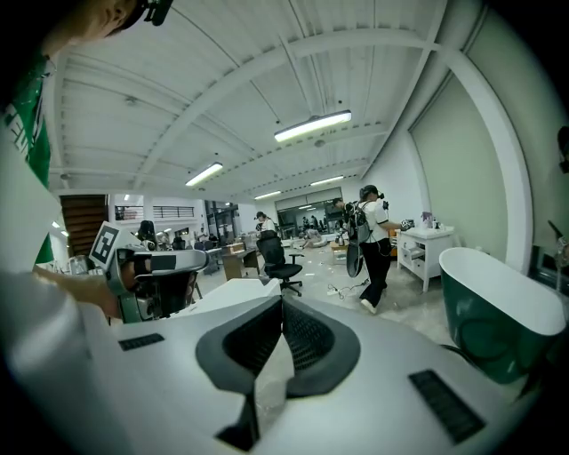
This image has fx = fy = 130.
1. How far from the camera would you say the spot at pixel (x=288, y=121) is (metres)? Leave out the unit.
1.84
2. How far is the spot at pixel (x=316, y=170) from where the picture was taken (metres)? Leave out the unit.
4.32
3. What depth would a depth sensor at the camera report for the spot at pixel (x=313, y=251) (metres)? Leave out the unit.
4.90
